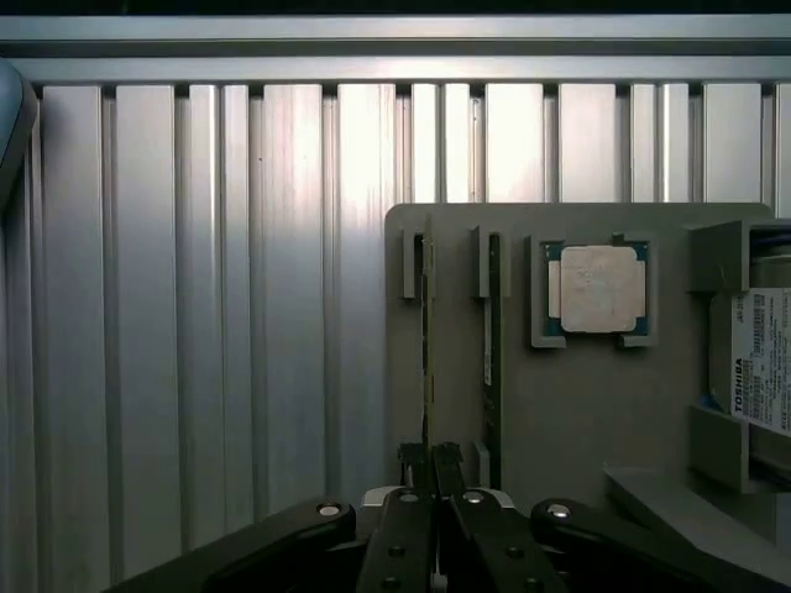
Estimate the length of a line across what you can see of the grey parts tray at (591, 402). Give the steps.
True size ≈ 16.8 cm
Edge pixels: (387, 357), (706, 357)
Apparent size = 706 - 387 = 319 px
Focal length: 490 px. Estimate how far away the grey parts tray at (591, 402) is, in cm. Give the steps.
Depth = focal length × true size / apparent size = 490 × 16.8 / 319 = 25.8 cm
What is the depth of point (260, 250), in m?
0.26
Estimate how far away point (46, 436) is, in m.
0.26
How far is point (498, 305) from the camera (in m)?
0.23
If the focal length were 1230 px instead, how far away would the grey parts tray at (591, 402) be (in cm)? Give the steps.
Depth = focal length × true size / apparent size = 1230 × 16.8 / 319 = 64.8 cm
